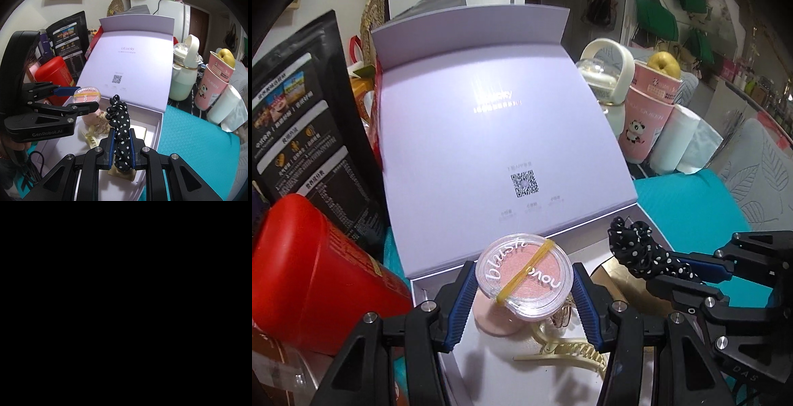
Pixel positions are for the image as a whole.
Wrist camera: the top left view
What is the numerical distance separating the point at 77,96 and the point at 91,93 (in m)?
0.03

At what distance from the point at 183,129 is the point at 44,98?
371 millimetres

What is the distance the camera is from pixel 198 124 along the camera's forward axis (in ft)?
0.62

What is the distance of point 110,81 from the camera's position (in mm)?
202

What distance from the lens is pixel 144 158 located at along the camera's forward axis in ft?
0.23

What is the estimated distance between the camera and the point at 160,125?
151 millimetres

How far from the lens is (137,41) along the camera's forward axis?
204 mm

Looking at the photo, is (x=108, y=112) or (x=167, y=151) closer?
(x=108, y=112)

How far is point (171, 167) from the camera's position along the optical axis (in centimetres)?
5.4

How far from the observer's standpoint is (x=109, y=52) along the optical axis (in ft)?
0.71

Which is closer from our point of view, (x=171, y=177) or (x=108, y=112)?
(x=171, y=177)

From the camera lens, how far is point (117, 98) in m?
0.14

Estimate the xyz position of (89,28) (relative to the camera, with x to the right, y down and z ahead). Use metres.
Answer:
(-0.198, -0.473, 0.414)

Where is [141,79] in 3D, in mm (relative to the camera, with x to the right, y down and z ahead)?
(40, -52, 184)

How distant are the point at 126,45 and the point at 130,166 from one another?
252 mm

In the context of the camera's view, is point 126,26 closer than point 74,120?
No

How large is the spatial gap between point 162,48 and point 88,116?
9.15 inches
